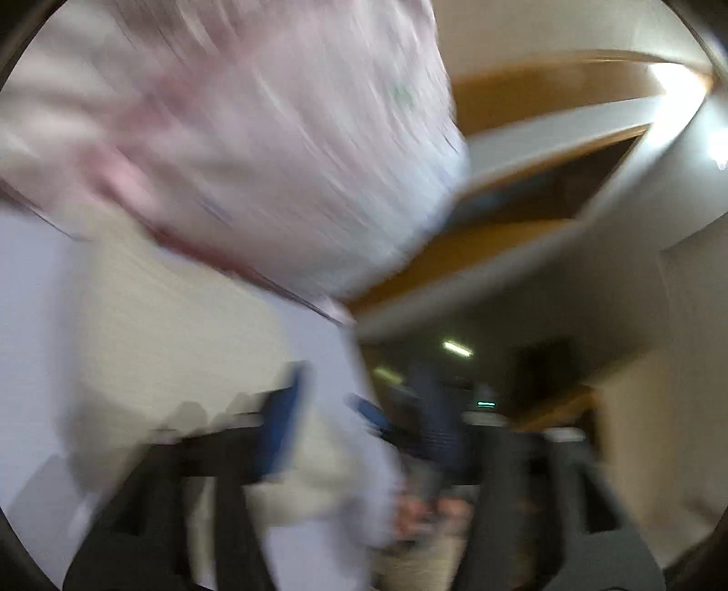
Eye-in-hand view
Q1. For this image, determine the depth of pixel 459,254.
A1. 165.5 centimetres

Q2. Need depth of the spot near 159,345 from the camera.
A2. 17.8 centimetres

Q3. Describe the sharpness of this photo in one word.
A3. Blurry

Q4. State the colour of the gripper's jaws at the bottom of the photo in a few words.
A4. Black or dark grey

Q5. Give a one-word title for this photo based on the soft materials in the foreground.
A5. Fabrics

